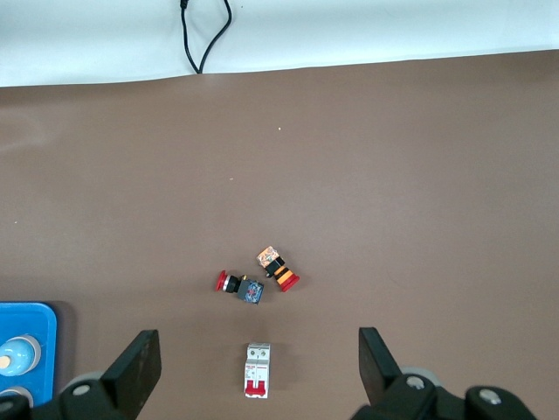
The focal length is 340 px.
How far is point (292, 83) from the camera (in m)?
0.63
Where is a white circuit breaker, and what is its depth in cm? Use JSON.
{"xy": [257, 367], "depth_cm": 52.1}
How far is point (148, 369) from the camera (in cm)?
13.7
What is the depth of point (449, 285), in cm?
58.9
